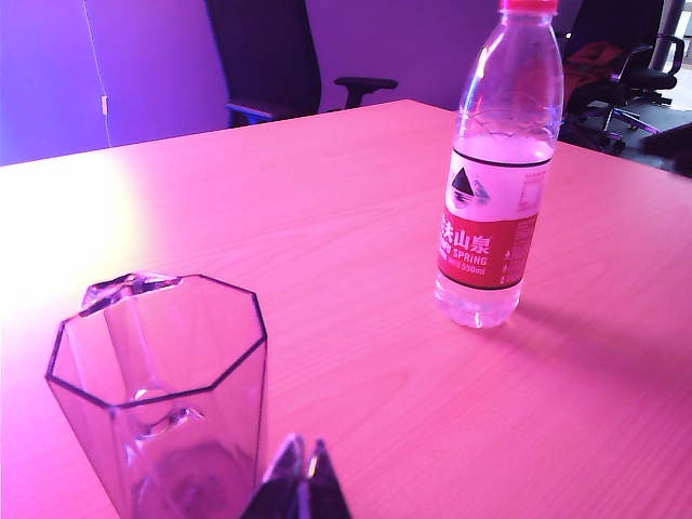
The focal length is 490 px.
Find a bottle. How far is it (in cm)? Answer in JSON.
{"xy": [510, 108], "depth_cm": 28.2}
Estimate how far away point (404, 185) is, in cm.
61.4
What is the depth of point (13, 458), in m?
0.259
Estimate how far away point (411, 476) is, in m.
0.260
